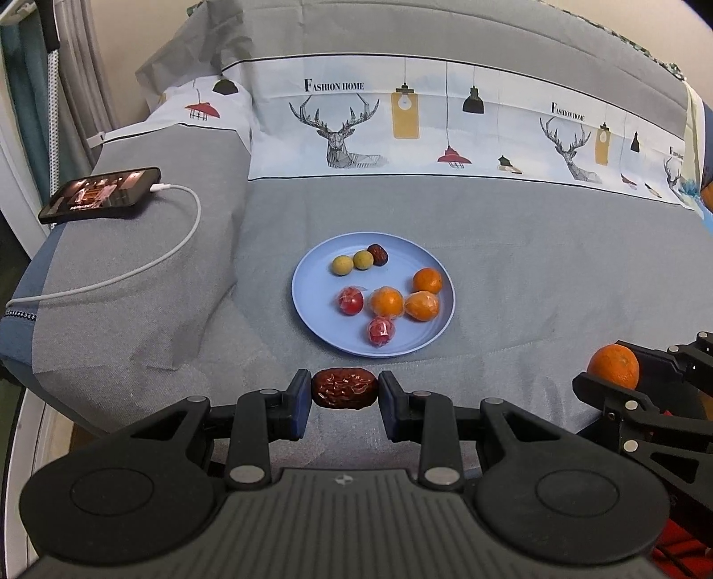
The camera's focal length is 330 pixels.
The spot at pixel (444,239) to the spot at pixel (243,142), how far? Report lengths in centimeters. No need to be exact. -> The distance is about 37 centimeters.
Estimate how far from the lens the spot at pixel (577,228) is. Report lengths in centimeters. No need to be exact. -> Somewhere near 53 centimeters.
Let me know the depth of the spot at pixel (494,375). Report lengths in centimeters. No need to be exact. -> It's 35 centimeters away.
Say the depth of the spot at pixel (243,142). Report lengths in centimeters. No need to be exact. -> It's about 50 centimeters away.
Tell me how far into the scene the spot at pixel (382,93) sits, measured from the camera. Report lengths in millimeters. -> The depth is 616 millimeters.
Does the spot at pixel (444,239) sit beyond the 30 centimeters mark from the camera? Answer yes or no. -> yes
